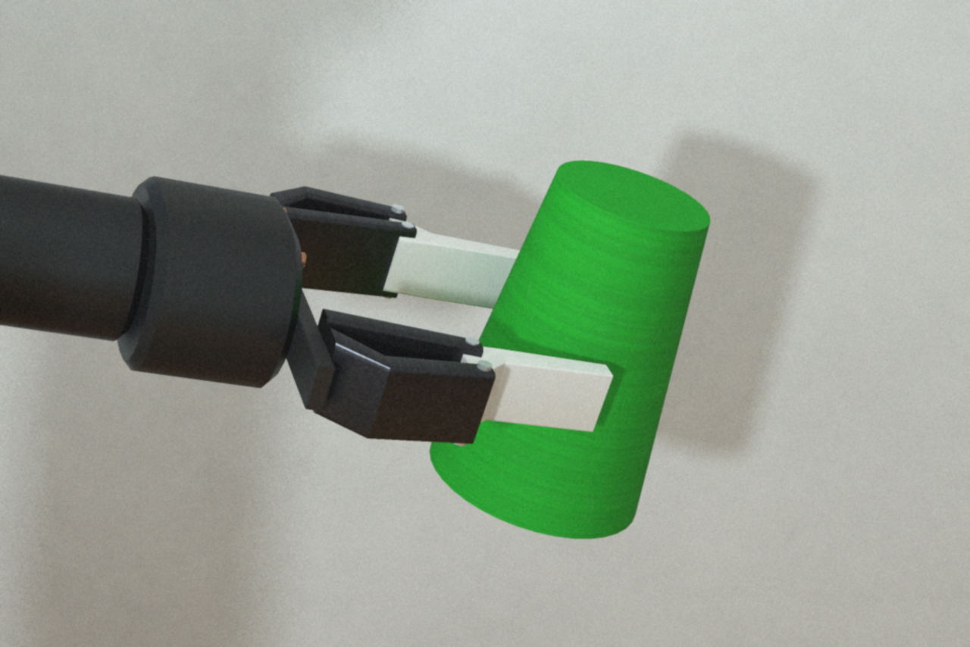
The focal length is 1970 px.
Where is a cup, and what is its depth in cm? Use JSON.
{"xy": [596, 308], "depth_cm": 64.2}
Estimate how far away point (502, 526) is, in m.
0.954
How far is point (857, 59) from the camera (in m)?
0.866
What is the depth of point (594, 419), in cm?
63.9
